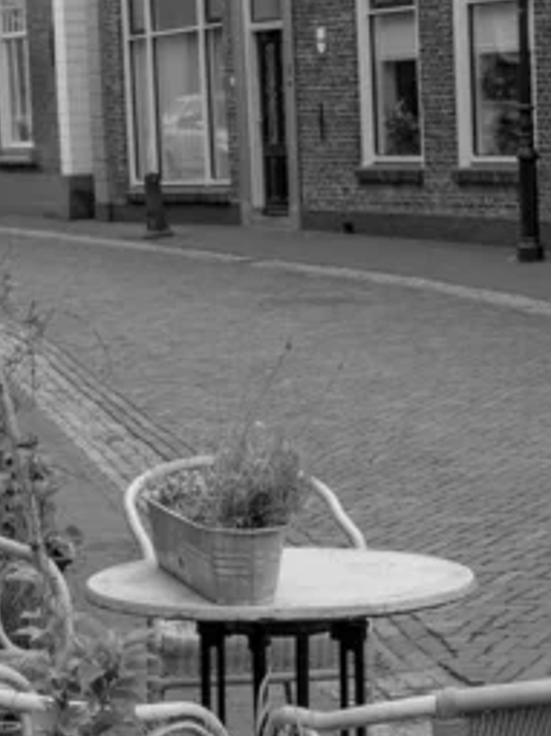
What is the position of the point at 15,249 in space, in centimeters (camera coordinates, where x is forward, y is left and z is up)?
(2634, 279, 127)

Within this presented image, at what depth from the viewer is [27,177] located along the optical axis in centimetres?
3346

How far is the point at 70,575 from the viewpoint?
8.89 metres

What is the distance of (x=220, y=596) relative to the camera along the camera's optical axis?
5110mm

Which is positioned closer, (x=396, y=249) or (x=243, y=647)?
(x=243, y=647)

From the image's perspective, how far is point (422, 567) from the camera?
5.56 metres

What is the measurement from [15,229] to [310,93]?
559 centimetres

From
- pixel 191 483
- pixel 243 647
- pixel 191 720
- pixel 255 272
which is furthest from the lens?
pixel 255 272

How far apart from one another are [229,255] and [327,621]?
19.3 m

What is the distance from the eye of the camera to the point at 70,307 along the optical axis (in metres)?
19.6

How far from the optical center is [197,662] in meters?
6.30

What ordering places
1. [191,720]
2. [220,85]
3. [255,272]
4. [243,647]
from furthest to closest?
[220,85], [255,272], [243,647], [191,720]

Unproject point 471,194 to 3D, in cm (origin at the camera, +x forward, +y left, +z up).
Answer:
(2384, -191, 169)

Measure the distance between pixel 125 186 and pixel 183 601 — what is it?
26.1 m

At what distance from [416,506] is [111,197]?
21330 millimetres

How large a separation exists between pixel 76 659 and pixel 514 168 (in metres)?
19.6

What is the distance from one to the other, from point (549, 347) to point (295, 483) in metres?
10.8

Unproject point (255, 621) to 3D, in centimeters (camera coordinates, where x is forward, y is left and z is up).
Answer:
(513, 4, -53)

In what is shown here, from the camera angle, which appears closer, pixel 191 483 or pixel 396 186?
pixel 191 483

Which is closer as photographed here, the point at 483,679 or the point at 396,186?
the point at 483,679

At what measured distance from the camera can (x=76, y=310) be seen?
63.4 feet

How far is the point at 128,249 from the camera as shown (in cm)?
2603

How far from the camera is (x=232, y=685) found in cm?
660
